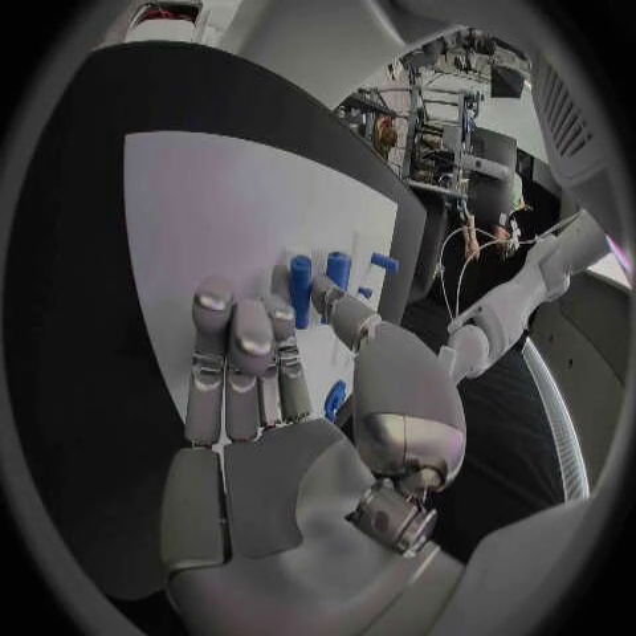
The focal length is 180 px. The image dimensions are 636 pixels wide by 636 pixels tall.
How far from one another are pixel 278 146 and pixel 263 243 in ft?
0.207

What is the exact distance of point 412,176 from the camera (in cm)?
105.0

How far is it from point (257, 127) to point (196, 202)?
6.0 centimetres

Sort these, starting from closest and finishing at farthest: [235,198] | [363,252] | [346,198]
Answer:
[235,198] < [346,198] < [363,252]

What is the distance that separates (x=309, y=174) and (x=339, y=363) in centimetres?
25.8

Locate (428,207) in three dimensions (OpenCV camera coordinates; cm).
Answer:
(89.5, -67.5, 110.0)

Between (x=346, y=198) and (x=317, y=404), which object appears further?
(x=317, y=404)

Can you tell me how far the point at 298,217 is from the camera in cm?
14.8

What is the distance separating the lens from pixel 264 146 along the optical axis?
0.103m

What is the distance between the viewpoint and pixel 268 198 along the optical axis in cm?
12.0

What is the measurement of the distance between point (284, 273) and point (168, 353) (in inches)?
4.20

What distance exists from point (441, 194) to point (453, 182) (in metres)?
0.112

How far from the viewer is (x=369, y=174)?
0.677 ft

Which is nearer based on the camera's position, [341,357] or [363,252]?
[363,252]

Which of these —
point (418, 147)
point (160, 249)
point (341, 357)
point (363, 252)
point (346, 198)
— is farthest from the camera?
point (418, 147)

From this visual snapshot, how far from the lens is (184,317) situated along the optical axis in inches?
3.97

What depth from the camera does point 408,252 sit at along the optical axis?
48.1 centimetres

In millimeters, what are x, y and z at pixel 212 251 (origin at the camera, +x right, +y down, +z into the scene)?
(-65, -35, 103)

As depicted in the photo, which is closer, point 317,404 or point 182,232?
point 182,232

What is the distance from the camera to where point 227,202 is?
99mm

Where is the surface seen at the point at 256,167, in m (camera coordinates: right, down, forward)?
(-0.039, -0.084, 0.105)

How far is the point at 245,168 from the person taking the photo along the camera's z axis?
0.100 m

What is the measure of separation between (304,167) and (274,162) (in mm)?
31
